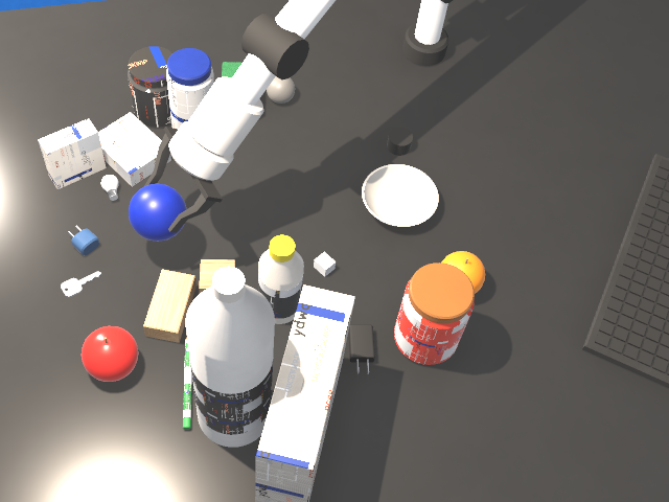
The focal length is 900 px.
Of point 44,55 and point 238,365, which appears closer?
point 238,365

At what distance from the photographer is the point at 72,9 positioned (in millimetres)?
1429

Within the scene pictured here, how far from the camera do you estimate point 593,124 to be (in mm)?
1380

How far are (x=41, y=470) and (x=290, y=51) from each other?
21.77 inches

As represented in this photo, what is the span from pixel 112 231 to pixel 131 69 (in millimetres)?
227

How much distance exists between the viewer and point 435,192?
4.123ft

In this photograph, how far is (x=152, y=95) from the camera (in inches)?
49.20

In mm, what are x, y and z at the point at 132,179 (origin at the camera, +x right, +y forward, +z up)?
(-279, 1239, 99)

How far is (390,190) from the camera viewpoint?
1.278 meters

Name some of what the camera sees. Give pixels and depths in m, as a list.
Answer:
- bottle (231, 358): 0.864 m
- box (303, 397): 0.929 m
- keyboard (665, 273): 1.225 m
- key (76, 284): 1.158 m

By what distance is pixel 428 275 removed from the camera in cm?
106.6

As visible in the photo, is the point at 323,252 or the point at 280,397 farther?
the point at 323,252

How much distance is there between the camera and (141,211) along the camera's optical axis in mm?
1096

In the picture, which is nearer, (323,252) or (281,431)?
(281,431)

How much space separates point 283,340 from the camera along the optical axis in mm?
1142

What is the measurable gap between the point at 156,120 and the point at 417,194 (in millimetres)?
390

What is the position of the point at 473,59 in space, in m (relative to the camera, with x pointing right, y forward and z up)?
(0.220, 1.436, 0.304)

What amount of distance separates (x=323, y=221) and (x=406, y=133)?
18.9 cm
